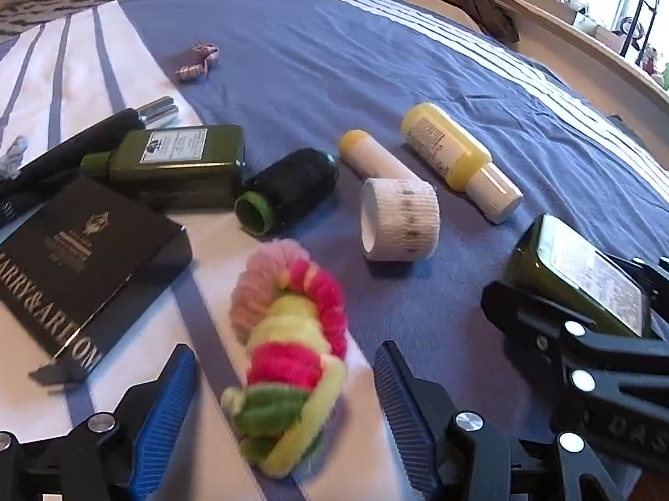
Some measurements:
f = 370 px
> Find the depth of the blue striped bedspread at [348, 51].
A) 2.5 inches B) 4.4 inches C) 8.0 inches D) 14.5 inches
D
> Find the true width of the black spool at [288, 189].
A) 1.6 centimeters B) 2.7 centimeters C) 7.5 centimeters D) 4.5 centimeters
B
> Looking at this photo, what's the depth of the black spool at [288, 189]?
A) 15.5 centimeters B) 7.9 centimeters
A
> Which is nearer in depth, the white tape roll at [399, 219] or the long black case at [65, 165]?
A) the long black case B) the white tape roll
B
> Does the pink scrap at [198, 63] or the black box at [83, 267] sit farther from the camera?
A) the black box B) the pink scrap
B
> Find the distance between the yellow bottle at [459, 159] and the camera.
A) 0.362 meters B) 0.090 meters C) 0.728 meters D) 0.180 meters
D
